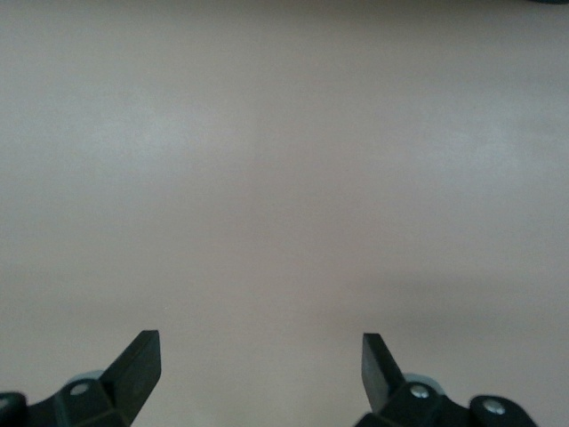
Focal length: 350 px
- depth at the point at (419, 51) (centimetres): 58.1
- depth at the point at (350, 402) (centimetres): 62.7
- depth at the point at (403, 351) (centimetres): 61.9
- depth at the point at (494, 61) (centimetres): 58.2
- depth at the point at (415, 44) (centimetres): 58.0
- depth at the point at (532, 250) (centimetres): 60.5
